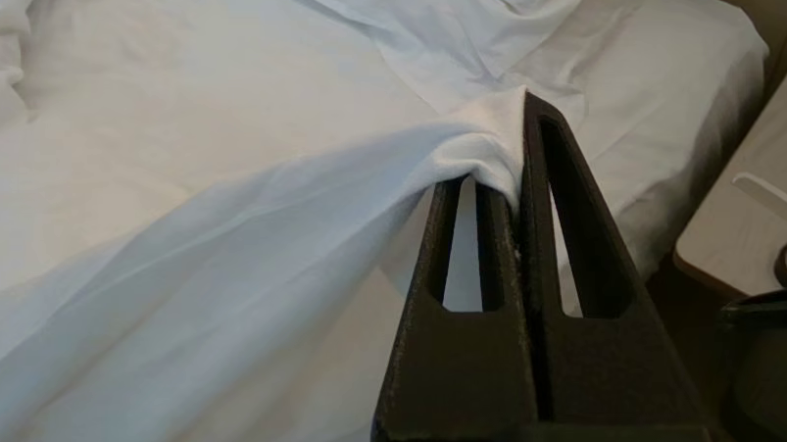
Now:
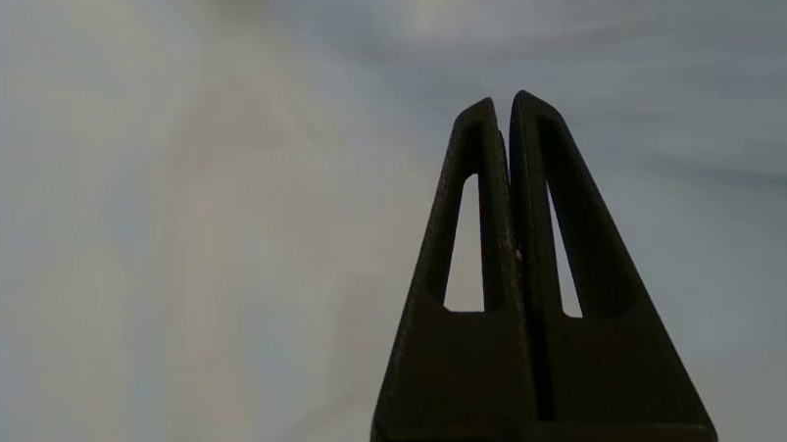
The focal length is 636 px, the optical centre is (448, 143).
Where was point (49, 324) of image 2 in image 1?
out of view
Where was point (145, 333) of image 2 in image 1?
out of view
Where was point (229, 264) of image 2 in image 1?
out of view
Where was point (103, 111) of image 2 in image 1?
out of view
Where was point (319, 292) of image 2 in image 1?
out of view
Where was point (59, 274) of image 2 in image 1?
out of view
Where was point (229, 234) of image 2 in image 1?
out of view
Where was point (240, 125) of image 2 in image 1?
out of view
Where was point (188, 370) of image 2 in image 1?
out of view
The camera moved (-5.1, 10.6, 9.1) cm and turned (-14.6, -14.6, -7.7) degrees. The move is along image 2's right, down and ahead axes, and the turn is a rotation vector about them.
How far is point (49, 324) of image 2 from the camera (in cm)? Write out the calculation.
Same point in image 1: out of view, so can't triangulate
Estimated depth ~ 30.1 cm
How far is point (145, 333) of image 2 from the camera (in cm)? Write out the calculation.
Same point in image 1: out of view, so can't triangulate
Estimated depth ~ 30.0 cm
